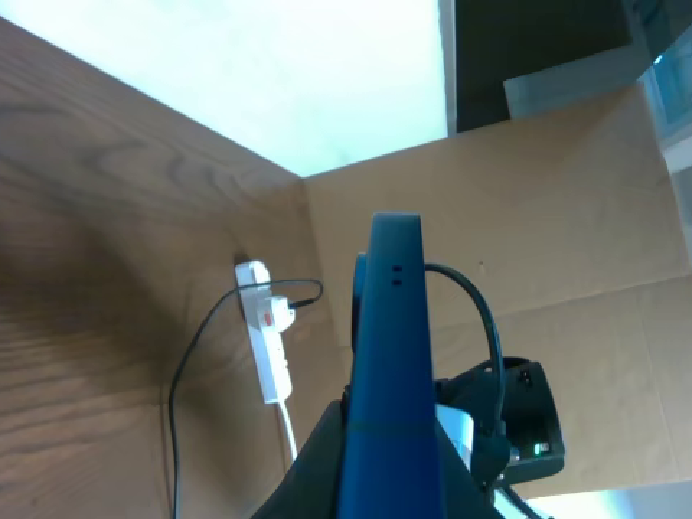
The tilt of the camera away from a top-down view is 77°.
